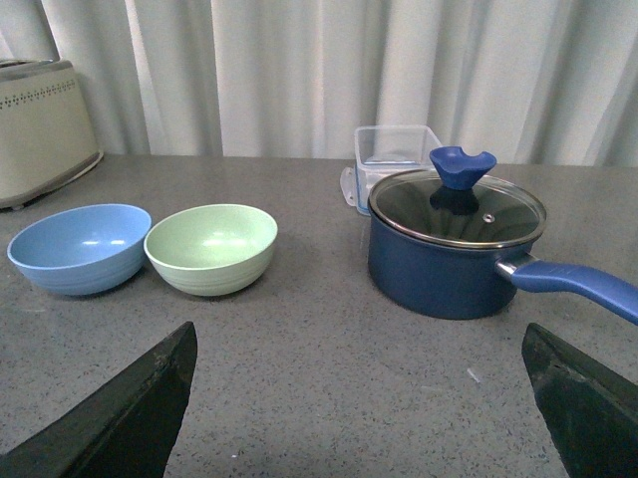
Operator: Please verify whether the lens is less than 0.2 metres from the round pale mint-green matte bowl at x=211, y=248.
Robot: no
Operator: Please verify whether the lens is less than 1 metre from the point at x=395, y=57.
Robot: yes
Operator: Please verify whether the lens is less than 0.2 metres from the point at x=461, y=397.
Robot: no
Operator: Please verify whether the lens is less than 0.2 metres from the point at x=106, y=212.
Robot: no
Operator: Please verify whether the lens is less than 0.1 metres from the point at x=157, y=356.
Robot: yes
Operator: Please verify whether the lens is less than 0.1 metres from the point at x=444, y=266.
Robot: no
